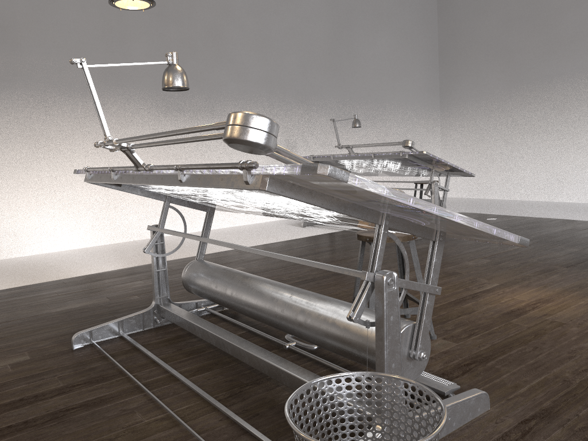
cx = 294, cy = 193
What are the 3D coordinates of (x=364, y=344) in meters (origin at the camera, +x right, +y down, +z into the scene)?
(0.24, 0.51, 1.72)

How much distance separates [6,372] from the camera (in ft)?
7.65

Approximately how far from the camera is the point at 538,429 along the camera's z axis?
167cm

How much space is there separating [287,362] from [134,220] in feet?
15.1

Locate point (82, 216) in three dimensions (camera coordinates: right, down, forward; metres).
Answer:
(-2.40, 0.25, 5.78)

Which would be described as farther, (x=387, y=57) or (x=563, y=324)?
(x=387, y=57)

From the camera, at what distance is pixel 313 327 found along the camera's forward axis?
76.3 inches

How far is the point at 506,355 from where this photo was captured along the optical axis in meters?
2.26

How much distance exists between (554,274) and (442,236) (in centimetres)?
238

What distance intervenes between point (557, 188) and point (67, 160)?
7.09 metres

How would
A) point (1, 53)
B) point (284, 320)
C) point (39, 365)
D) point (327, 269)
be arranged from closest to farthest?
point (327, 269)
point (284, 320)
point (39, 365)
point (1, 53)

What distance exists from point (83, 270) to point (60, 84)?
7.39 feet

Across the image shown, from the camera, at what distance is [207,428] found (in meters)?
1.77

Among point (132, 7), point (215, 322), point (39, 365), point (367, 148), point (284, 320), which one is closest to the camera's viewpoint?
point (284, 320)

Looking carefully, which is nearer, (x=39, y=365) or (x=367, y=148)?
(x=39, y=365)

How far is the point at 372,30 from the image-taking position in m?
8.49

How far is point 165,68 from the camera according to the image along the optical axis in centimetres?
631

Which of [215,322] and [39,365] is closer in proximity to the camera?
[39,365]

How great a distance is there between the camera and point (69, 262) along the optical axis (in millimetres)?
4944

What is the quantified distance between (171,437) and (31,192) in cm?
451

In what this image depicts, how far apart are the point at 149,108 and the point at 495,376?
17.1 feet

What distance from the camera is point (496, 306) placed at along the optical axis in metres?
2.97

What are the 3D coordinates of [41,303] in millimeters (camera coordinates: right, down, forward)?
(-1740, 754, 3498)
